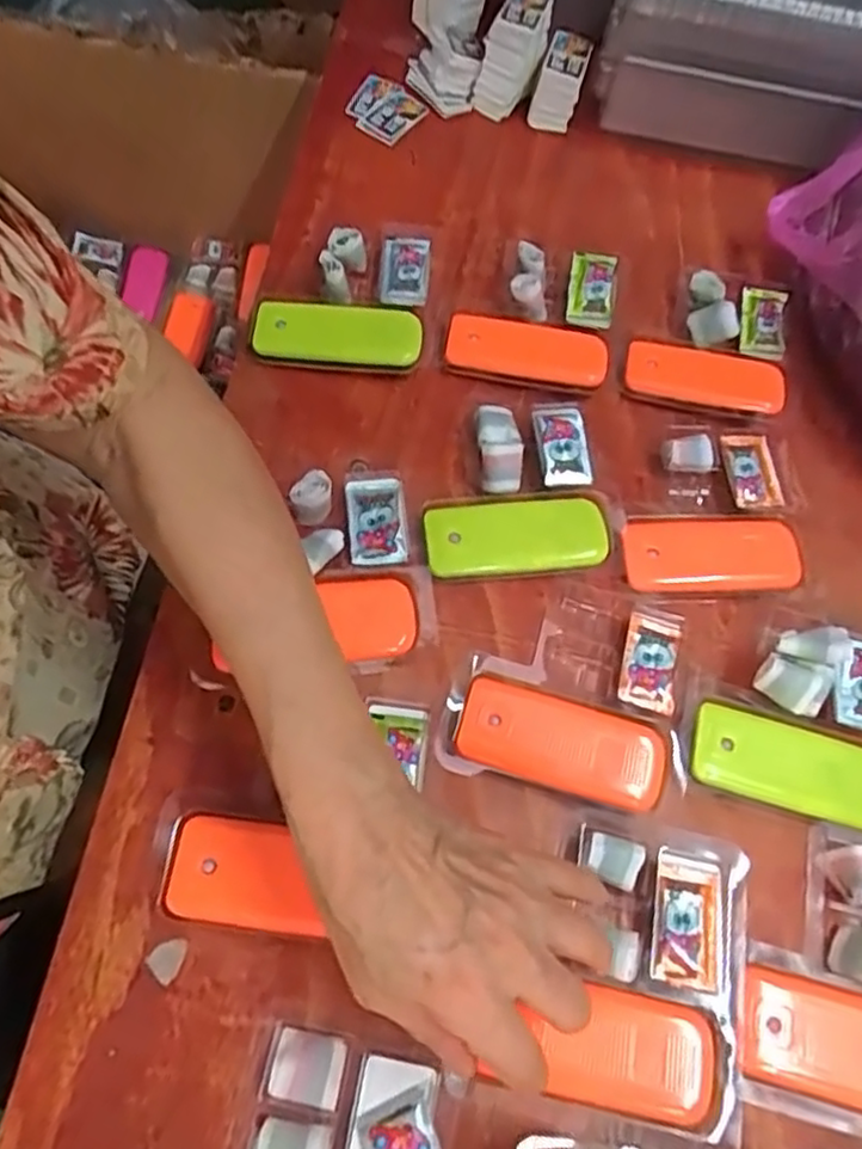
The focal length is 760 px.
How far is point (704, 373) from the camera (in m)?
0.50
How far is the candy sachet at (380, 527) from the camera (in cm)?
42.4
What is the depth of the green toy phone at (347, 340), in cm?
48.4
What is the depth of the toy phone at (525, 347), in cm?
49.3
